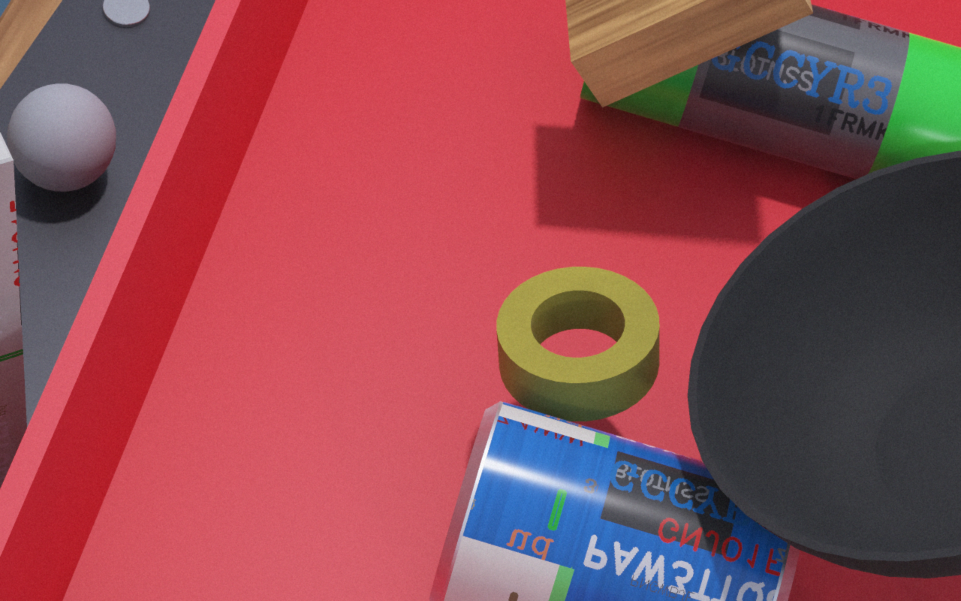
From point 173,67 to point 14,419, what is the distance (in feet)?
0.68

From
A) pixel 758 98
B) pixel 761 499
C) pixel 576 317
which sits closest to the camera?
pixel 761 499

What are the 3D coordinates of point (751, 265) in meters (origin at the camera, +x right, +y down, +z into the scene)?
(0.091, -0.012, 0.784)

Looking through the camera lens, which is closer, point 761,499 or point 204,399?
point 761,499

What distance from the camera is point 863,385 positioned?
31.25 inches

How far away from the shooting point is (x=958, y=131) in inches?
34.65

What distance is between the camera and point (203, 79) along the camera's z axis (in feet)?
2.50

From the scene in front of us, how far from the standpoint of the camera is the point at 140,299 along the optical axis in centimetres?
75.9

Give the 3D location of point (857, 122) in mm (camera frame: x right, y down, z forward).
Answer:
(142, -67, 882)

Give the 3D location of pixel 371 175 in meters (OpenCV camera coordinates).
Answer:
(-0.042, -0.048, 0.895)

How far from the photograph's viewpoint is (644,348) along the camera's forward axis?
78.1cm

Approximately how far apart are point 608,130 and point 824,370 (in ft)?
0.56

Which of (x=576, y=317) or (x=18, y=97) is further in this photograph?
(x=18, y=97)

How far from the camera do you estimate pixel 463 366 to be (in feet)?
2.80

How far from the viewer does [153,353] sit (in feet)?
2.68

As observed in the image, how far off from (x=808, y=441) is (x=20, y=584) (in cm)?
26.3

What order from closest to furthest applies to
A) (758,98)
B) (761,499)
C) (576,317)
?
(761,499)
(576,317)
(758,98)

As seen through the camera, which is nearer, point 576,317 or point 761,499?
point 761,499

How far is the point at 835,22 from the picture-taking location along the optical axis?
89.1 centimetres

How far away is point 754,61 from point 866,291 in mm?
123

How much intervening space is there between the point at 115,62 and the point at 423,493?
0.727 feet

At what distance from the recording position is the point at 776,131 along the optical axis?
89.1cm

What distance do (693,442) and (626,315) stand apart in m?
0.08
